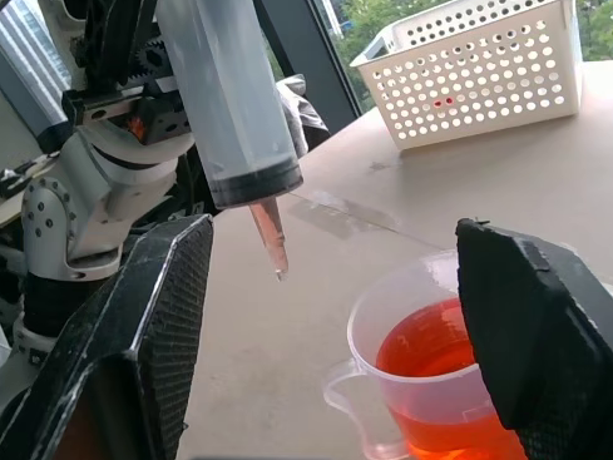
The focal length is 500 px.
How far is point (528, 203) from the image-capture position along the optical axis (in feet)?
1.49

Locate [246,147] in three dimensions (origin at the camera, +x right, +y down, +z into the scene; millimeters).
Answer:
(-23, -31, 183)

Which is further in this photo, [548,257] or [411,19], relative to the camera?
[411,19]

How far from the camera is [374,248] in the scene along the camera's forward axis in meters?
0.50

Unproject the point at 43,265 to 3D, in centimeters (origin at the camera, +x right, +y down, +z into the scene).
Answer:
(-15.7, 2.1, 28.6)

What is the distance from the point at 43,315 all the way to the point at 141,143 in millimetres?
148

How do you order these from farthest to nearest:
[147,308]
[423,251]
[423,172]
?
[423,172]
[423,251]
[147,308]

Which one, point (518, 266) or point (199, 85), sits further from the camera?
point (199, 85)

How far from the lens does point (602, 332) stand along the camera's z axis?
0.07 metres

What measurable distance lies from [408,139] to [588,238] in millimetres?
298

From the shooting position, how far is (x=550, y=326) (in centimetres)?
7.1

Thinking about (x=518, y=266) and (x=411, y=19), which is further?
(x=411, y=19)

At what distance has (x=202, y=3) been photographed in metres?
0.17

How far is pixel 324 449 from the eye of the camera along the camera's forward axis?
32.5 cm

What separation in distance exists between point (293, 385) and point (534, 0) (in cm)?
54.2

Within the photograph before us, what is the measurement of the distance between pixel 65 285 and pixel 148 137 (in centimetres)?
13.3

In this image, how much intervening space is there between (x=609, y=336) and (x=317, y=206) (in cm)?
57.9

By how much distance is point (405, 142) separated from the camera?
2.121 feet

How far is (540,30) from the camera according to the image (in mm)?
496

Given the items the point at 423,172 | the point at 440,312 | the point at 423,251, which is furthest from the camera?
the point at 423,172

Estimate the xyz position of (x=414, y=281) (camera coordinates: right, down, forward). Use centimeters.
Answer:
(6.1, 3.0, 29.0)

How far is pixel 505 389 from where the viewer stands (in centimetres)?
8.1

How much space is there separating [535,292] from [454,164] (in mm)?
522
